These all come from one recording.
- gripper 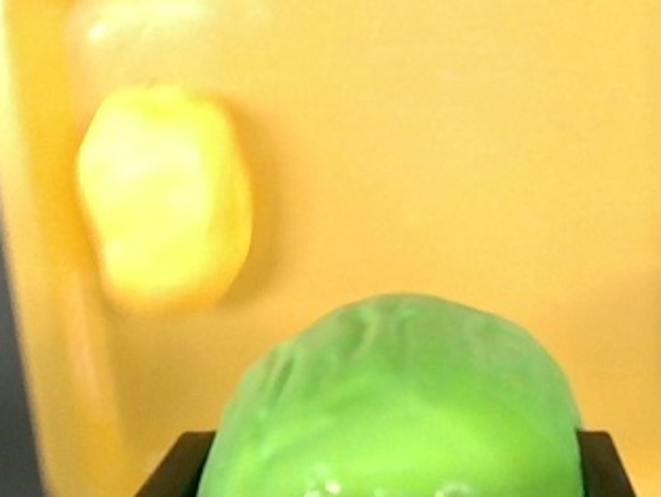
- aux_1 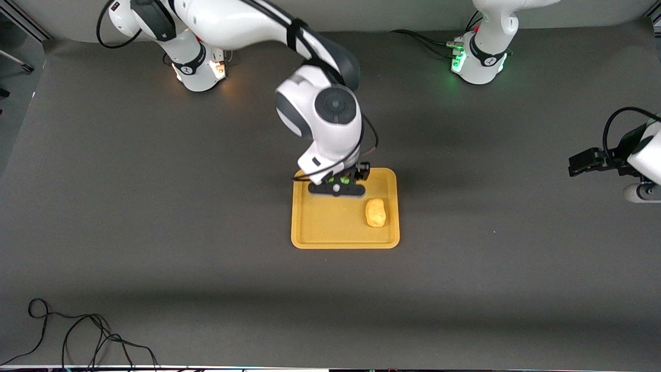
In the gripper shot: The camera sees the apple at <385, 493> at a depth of 4.8 inches.
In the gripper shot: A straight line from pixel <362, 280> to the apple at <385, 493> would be 9.8 inches long.
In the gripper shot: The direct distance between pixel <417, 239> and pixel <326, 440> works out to 9.4 inches.
